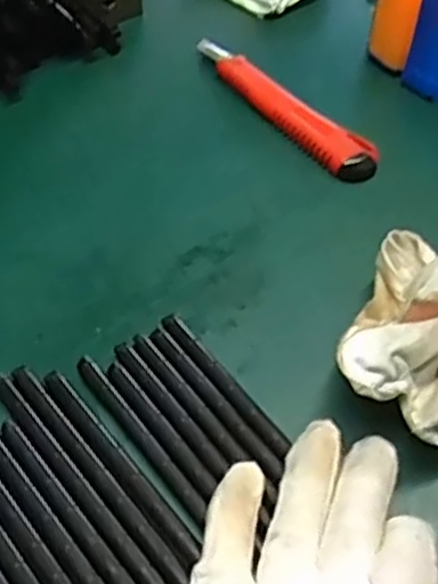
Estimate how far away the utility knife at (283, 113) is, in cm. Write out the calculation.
Edges: (197, 48), (376, 170)
Actual size parallel to the image plane: about 11.8 cm
Size in the image = sqrt((376 - 197)^2 + (170 - 48)^2) = 217 px
Focal length: about 770 px
Depth = focal length * actual size / size in the image = 770 * 11.8 / 217 = 41.9 cm
